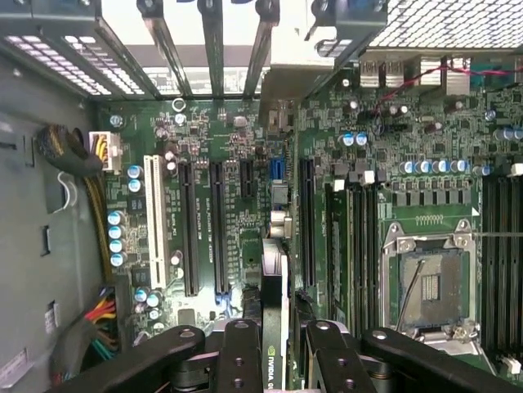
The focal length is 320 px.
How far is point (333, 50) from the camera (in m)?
0.141
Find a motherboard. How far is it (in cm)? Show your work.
Pixel: (387, 198)
Endpoints: (108, 217), (508, 233)
Span in the image = √((508 - 108)² + (233 - 217)²) = 400 px
Actual span ≈ 29.3 cm
Distance from the camera = focal length × actual span / span in the image = 320 × 29.3 / 400 = 23.4 cm
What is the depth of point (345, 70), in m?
0.213
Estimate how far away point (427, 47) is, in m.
0.196
